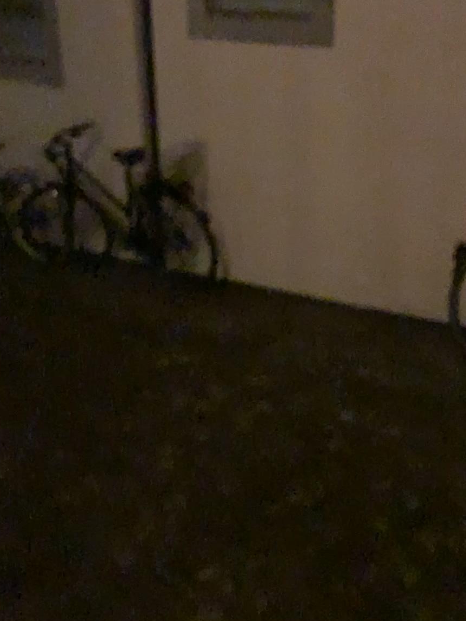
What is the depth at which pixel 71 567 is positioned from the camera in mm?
2927

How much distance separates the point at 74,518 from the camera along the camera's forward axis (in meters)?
3.23

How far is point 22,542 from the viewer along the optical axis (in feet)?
10.2

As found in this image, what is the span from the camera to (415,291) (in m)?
4.76

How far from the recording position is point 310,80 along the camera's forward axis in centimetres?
488

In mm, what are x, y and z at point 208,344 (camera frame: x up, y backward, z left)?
(-191, -4944, 137)

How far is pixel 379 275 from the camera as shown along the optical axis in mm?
4921

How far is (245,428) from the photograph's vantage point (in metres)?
3.86

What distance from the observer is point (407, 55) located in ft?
14.4

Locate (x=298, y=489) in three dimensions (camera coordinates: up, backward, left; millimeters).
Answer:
(-689, -3308, -249)

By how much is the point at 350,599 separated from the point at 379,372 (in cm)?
182

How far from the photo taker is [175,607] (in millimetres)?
2664

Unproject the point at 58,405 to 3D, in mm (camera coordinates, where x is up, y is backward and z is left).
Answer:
(-458, -4243, 842)
